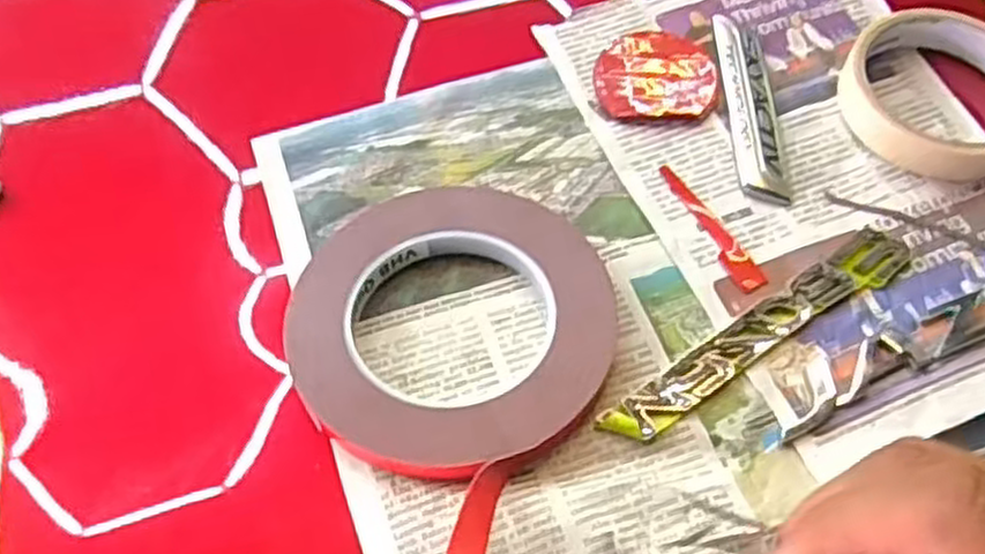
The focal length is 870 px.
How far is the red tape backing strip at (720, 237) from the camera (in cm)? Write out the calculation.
Edge pixels: (660, 167), (759, 289)
True size ≈ 6.8 cm
Size in the image = √((759 - 660)² + (289 - 167)²) = 157 px
Depth = focal length · true size / size in the image = 870 · 6.8 / 157 = 37.7 cm
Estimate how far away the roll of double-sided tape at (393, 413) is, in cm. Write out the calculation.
Edge pixels: (282, 332), (618, 332)
True size ≈ 13.2 cm
Size in the image = 618 - 282 = 336 px
Depth = focal length · true size / size in the image = 870 · 13.2 / 336 = 34.2 cm
